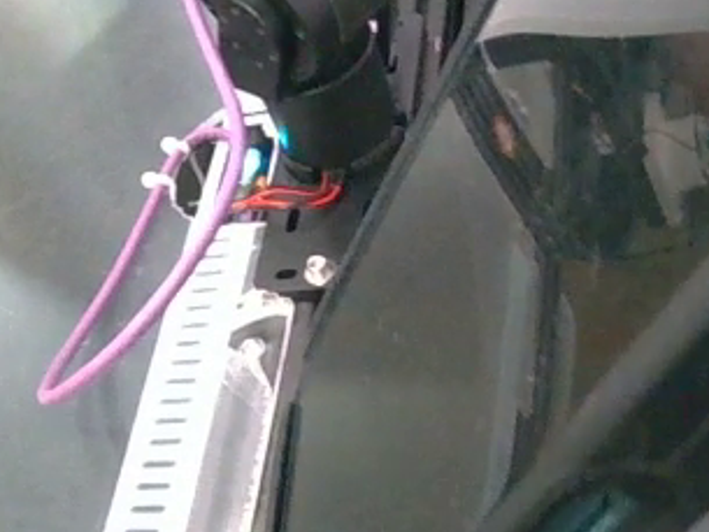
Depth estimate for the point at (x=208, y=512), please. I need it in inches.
15.1 inches

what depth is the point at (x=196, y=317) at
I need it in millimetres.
459 millimetres

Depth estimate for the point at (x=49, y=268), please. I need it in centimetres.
51.6 centimetres

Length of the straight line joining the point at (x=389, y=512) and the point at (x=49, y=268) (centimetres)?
46.9 centimetres

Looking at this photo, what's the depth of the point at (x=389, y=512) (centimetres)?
8.2 centimetres

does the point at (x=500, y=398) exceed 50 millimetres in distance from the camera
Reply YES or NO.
YES

